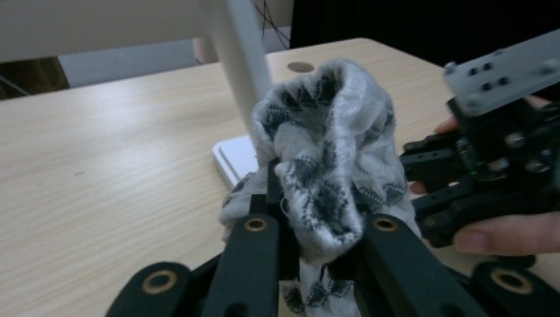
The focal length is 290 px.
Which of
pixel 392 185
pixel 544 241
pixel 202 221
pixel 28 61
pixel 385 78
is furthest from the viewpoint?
pixel 28 61

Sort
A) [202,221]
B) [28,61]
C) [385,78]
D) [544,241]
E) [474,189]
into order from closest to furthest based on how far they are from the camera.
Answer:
[544,241] → [474,189] → [202,221] → [385,78] → [28,61]

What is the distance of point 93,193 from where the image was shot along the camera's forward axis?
0.863ft

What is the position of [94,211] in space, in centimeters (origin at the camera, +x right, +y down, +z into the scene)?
(-16.1, 4.6, 24.7)

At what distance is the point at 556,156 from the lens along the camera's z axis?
0.499ft

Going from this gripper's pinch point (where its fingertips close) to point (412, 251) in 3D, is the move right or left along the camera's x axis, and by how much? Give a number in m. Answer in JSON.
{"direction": "right", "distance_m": 0.019}

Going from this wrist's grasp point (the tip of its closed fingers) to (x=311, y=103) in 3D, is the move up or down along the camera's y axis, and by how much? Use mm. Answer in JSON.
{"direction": "up", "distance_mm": 26}

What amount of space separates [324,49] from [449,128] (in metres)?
0.445

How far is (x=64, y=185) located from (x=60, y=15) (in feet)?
4.472

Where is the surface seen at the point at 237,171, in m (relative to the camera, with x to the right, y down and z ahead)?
(-0.039, 0.011, 0.264)

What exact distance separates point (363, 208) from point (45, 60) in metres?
2.016

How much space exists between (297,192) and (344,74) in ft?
0.139

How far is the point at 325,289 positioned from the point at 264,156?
4.8 cm

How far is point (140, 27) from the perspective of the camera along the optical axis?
55.46 inches

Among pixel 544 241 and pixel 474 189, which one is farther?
pixel 474 189

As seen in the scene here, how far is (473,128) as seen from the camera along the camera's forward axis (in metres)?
0.165

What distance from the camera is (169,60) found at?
7.057 feet

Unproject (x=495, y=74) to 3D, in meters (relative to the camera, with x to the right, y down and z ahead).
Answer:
(0.120, -0.047, 0.158)

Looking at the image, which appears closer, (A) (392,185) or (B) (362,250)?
(B) (362,250)

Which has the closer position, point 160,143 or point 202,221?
point 202,221

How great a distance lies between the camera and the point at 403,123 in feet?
1.277

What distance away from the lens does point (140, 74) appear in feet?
6.362

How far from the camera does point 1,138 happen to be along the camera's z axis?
0.317 m

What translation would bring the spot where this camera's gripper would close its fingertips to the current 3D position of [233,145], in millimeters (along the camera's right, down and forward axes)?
(-57, -21, 179)

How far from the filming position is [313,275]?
3.28 inches

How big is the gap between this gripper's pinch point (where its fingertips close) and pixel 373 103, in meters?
0.039

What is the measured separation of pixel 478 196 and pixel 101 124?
15.22 inches
